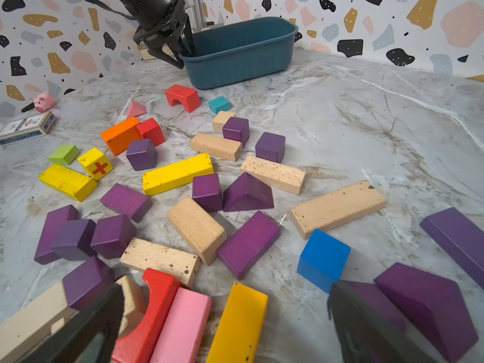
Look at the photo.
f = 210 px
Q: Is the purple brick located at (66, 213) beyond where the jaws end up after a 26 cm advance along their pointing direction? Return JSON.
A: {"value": false}
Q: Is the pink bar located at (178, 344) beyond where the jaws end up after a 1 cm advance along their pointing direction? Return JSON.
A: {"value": true}
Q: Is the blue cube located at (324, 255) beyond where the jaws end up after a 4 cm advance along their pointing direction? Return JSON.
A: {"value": true}
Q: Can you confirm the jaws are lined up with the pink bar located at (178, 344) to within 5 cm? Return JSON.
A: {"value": false}
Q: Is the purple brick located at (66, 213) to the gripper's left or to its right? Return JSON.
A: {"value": "left"}
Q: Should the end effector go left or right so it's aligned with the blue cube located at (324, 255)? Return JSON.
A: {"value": "right"}
